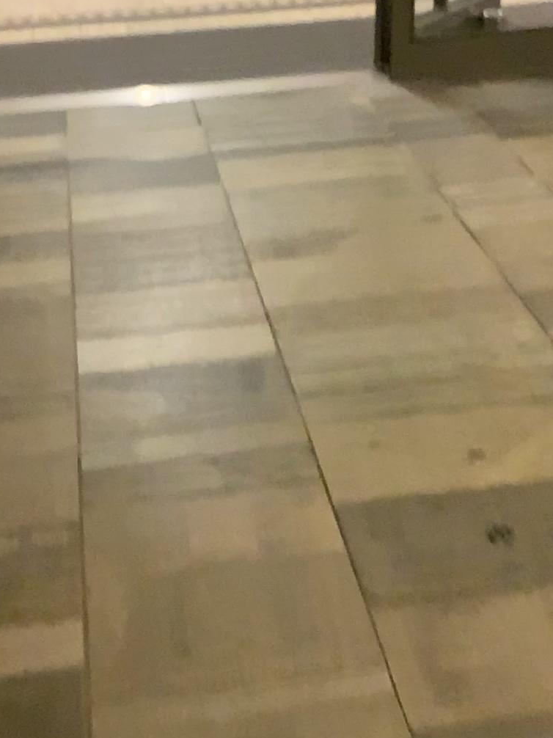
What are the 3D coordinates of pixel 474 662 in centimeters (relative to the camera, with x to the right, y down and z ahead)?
(30, 44, 189)

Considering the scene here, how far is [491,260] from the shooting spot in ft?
9.96

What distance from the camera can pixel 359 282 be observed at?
2.95 m

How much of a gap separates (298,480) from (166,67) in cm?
256

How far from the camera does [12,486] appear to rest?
7.44 feet

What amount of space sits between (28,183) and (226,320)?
1.07 m

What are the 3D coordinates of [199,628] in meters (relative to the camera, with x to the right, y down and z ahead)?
(-0.12, 0.41, 1.95)

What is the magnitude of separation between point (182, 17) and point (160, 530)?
10.5 feet

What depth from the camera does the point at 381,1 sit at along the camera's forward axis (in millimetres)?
4269

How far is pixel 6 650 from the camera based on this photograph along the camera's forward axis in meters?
1.91

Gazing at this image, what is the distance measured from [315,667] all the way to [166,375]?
90cm

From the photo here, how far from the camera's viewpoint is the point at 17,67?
439cm

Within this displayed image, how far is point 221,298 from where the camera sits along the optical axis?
2.90 meters

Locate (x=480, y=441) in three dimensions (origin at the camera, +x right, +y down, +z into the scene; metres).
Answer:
(0.40, 0.14, 2.38)

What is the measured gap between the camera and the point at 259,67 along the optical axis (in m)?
4.39

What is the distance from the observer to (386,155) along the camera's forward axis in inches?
144
